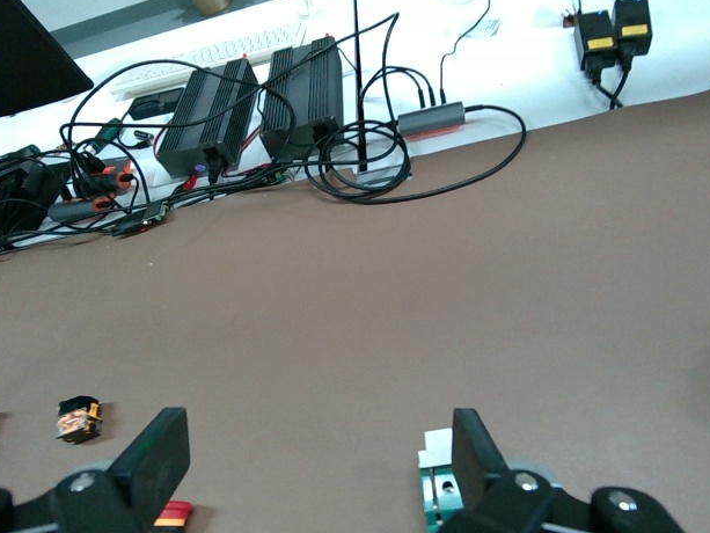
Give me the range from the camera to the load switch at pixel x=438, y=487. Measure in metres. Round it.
Approximately 0.34 metres.
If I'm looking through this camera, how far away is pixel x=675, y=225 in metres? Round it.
0.47 metres.
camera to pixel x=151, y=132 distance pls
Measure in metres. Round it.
0.87 metres from the camera.
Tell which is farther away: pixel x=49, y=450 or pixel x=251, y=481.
I think pixel x=49, y=450.
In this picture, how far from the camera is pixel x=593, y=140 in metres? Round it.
Estimated at 0.56 metres.
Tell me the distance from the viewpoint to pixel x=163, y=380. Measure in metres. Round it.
It's roughly 0.52 metres from the lens.
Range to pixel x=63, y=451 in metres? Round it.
The depth is 0.50 metres.
